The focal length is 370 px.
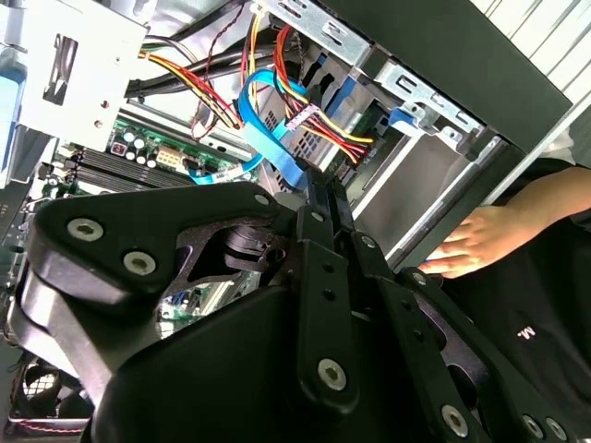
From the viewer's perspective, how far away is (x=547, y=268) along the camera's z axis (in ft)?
1.977

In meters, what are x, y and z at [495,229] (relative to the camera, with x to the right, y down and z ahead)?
(0.278, 0.013, 0.502)

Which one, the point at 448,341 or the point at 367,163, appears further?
the point at 367,163

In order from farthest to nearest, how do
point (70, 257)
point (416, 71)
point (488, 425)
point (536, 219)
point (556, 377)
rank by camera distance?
point (556, 377) → point (536, 219) → point (416, 71) → point (488, 425) → point (70, 257)

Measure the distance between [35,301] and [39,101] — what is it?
11.8 centimetres

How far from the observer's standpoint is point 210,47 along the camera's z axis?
298 millimetres

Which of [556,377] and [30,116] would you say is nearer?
[30,116]

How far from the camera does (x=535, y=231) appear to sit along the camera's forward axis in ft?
1.674

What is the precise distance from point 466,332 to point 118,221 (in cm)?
9.6

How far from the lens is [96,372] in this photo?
0.064 metres

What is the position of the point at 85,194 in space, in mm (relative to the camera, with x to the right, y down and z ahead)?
(-197, -24, 343)

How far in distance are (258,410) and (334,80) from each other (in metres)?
0.231

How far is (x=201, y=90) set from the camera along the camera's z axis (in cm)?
24.6

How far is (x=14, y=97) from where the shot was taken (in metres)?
0.140

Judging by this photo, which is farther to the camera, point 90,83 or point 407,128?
point 407,128

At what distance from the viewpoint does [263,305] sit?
0.083m

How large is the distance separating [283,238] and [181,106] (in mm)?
250

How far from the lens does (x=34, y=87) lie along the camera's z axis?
0.148 m

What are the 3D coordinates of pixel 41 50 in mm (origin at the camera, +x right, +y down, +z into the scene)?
(-98, -66, 141)

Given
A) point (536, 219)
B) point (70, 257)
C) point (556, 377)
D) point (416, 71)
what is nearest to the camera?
point (70, 257)

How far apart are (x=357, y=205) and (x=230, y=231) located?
15.3cm

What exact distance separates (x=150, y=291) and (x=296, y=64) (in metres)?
0.270

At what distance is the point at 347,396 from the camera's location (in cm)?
6.3
